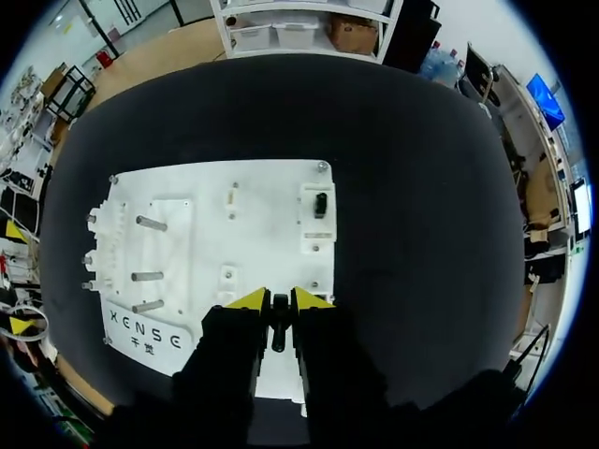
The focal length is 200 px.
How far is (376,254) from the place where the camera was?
0.586ft

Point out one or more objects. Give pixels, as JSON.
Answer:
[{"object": "dark matt plug", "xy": [278, 327]}]

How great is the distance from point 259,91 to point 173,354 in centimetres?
34.1

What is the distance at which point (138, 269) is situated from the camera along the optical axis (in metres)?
0.173

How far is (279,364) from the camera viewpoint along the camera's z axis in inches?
6.01

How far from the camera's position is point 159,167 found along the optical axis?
200 mm

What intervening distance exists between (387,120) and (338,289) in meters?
0.216

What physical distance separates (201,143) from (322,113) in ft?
0.492

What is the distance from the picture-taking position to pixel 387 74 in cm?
23.8

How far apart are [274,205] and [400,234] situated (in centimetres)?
13.2

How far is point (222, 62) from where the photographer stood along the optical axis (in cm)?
24.8

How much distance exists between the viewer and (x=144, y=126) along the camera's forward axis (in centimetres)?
22.3

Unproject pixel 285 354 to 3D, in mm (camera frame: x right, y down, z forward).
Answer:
(-2, 127, 155)

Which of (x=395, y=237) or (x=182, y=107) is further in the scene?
(x=182, y=107)

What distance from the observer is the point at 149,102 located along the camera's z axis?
0.773 feet

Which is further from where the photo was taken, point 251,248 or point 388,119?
point 388,119

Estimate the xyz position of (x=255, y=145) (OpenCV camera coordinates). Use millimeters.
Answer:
(-36, -81, 206)
